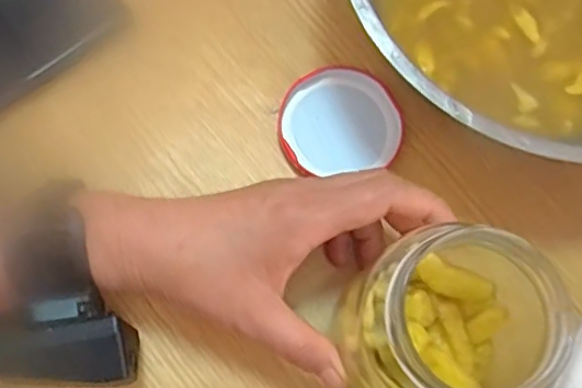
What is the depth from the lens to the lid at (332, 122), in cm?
36.9
